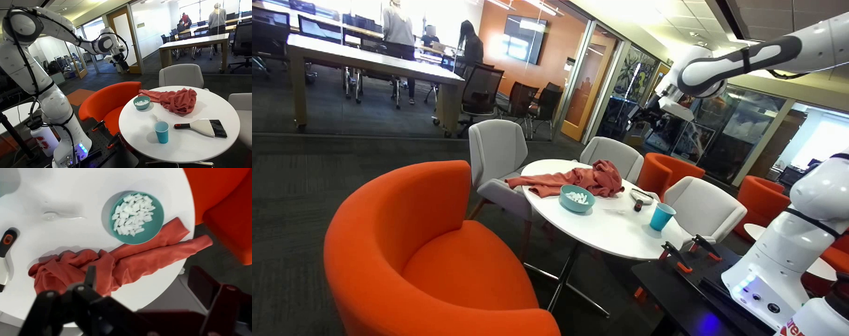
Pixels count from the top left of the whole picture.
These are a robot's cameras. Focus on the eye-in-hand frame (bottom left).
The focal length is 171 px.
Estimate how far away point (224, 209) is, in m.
0.886
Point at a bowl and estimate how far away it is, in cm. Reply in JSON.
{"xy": [156, 219], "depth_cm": 56.4}
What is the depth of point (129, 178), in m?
0.512
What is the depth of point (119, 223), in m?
0.565
